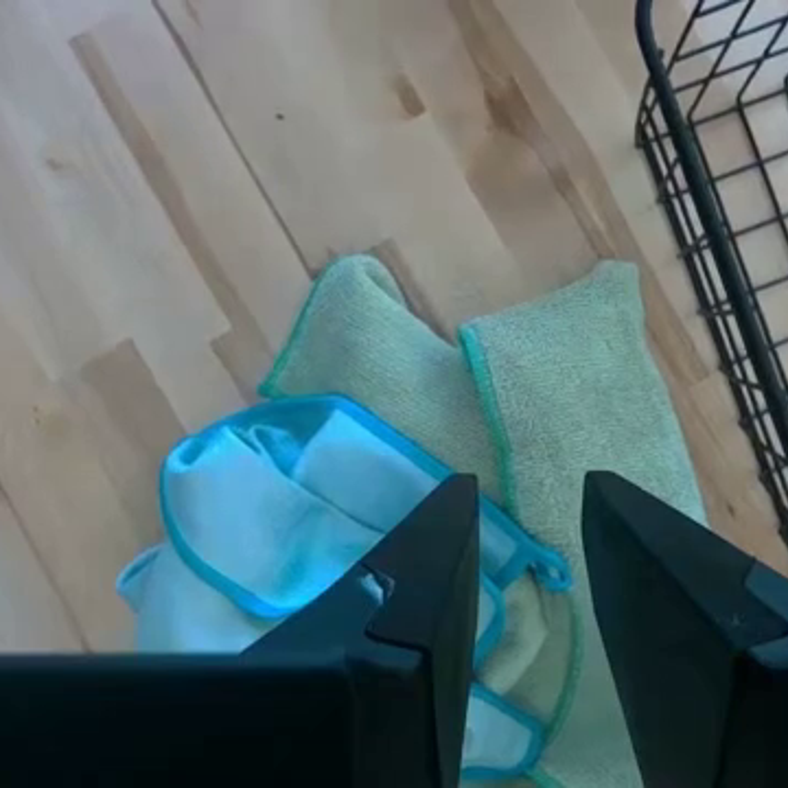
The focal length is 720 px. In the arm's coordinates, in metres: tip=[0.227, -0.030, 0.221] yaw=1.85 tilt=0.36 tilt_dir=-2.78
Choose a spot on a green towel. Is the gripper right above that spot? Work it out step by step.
Green towel: at (576, 406)
Spot straight below the gripper: (520, 439)
Gap right in the image ≈ 0.023 m
Gap up in the image ≈ 0.013 m
Image right, in the arm's axes = (cos(yaw), sin(yaw)) = (cos(1.85), sin(1.85)) = (-0.276, 0.961)
Image up, in the arm's axes = (-sin(yaw), cos(yaw)) = (-0.961, -0.276)
Move = gap right · image right + gap up · image up = 0.023 · (-0.276, 0.961) + 0.013 · (-0.961, -0.276) = (-0.019, 0.019) m
New position = tip + move = (0.227, -0.030) + (-0.019, 0.019) = (0.208, -0.011) m
Distance to move = √((-0.019)² + 0.019²) = 0.027 m
Lined up (within 0.02 m)? 0.027 ≥ 0.02, so no
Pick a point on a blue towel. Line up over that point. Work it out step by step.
Blue towel: at (292, 508)
Spot straight below the gripper: (520, 439)
Gap right in the image ≈ -0.092 m
Gap up in the image ≈ -0.029 m
Image right, in the arm's axes = (cos(yaw), sin(yaw)) = (cos(1.85), sin(1.85)) = (-0.276, 0.961)
Image up, in the arm's axes = (-sin(yaw), cos(yaw)) = (-0.961, -0.276)
Move = gap right · image right + gap up · image up = -0.092 · (-0.276, 0.961) + (-0.029) · (-0.961, -0.276) = (0.053, -0.080) m
New position = tip + move = (0.227, -0.030) + (0.053, -0.080) = (0.280, -0.110) m
Distance to move = √(0.053² + (-0.080)²) = 0.096 m
Lined up to begin with (within 0.02 m)? 0.096 ≥ 0.02, so no
